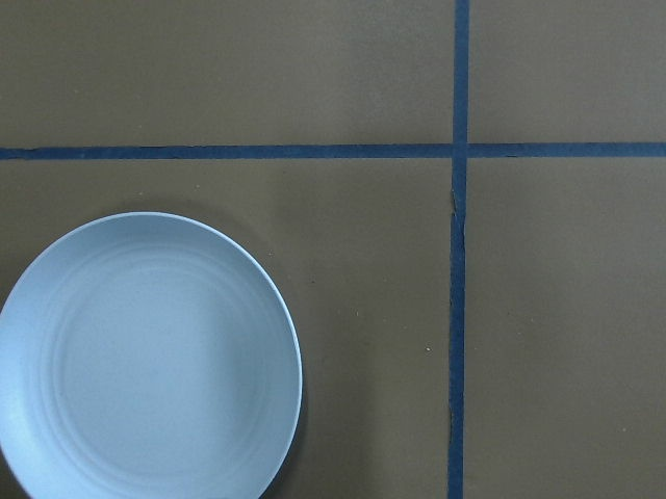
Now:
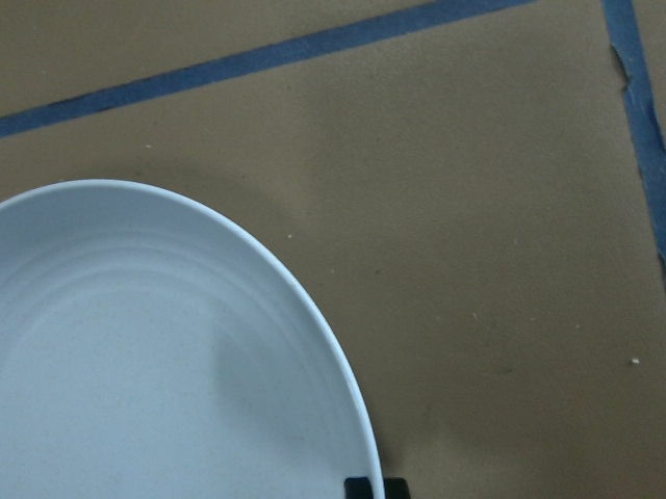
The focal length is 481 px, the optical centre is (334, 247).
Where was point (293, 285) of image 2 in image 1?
[268, 282]
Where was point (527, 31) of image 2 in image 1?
[412, 172]
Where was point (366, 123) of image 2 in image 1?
[322, 201]
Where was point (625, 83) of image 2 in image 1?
[454, 211]
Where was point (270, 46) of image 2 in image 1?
[277, 146]
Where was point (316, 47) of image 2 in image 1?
[303, 153]
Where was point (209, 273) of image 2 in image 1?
[223, 266]
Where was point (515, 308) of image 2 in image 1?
[377, 313]
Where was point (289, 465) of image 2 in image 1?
[248, 373]
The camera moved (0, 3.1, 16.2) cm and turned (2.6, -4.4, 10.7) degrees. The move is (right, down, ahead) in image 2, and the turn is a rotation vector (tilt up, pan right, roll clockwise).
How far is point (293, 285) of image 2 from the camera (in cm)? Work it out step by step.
Same point in image 1: (268, 282)
Lens distortion: small
With the camera's turn undone = (268, 282) rotated by (-2.6, 4.4, -10.7) degrees = (315, 312)
Shift in y = 312 - 285 = 27 px
Pixels from centre = 312 - 247 = 65 px
Depth = (focal length * move down - pixels from centre * move ahead) / shift = (481 * 3.1 - 65 * 16.2) / 27 = (1491.1 - 1053) / 27 = 438.1 / 27 = 16.2 cm
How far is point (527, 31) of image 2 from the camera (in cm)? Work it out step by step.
Same point in image 1: (412, 172)
Lens distortion: small
With the camera's turn undone = (412, 172) rotated by (-2.6, 4.4, -10.7) degrees = (436, 176)
Shift in y = 176 - 31 = 145 px
Pixels from centre = 176 - 247 = -71 px
Depth = (focal length * move down - pixels from centre * move ahead) / shift = (481 * 3.1 - (-71) * 16.2) / 145 = (1491.1 - (-1150.2)) / 145 = 2641.3 / 145 = 18.2 cm
